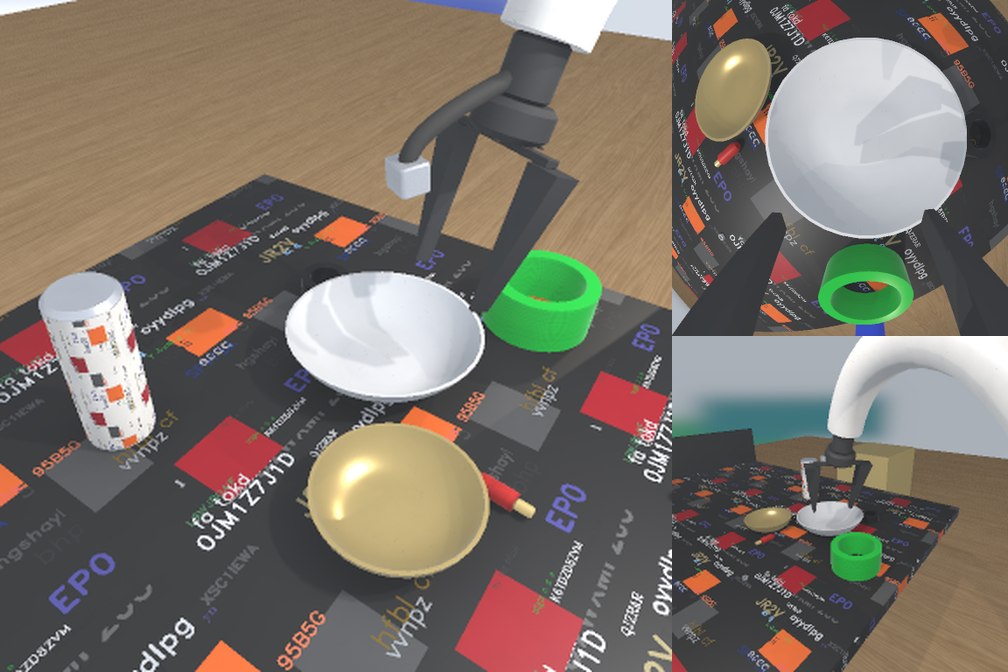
fingers to the roll of tape at (865, 268) forward along the approach axis:
13 mm.
in-plane offset from the gripper's centerline to the roll of tape at (865, 268):
12 mm right, 73 mm down.
